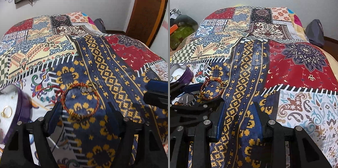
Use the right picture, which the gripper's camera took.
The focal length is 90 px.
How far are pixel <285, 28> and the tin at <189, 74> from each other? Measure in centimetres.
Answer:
Approx. 52.0 cm
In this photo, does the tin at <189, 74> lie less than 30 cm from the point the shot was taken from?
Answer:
Yes
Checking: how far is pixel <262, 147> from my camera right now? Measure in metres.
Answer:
Approx. 0.086 m
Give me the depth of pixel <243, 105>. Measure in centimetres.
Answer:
Approx. 15.1 cm
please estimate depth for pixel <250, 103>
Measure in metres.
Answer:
Approx. 0.143 m
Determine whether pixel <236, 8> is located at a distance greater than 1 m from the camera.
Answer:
No
